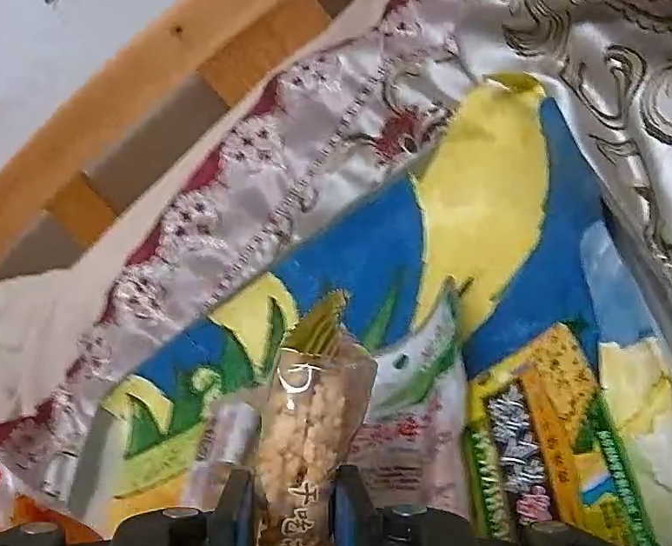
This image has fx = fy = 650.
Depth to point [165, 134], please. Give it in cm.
55.4 centimetres.
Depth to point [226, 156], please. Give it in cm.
47.1 centimetres.
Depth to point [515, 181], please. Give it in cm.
29.3 centimetres.
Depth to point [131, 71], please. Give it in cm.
52.5 centimetres.
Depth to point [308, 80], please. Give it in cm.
44.9 centimetres.
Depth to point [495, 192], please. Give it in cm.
30.5 centimetres.
